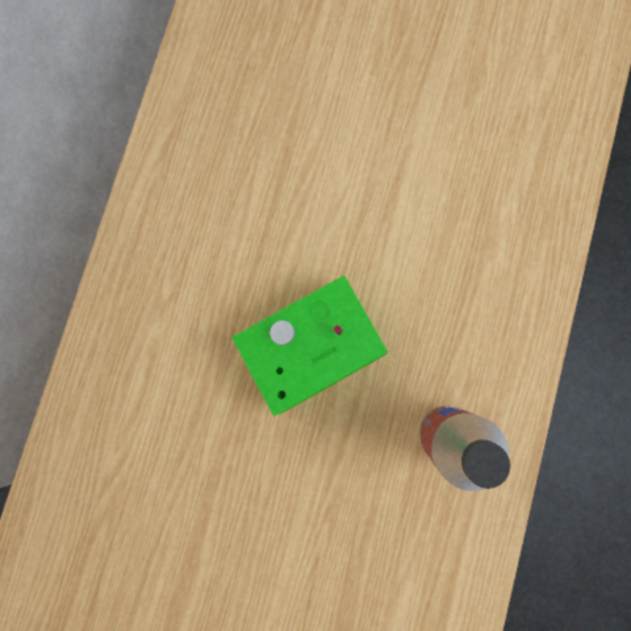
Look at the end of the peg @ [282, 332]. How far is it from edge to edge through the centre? ~0.020 m
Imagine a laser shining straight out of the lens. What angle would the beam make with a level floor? ~81°
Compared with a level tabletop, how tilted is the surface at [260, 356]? ~0°
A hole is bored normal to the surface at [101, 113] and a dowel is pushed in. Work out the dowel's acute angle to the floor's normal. ~90°
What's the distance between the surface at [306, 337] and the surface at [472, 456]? ~0.186 m
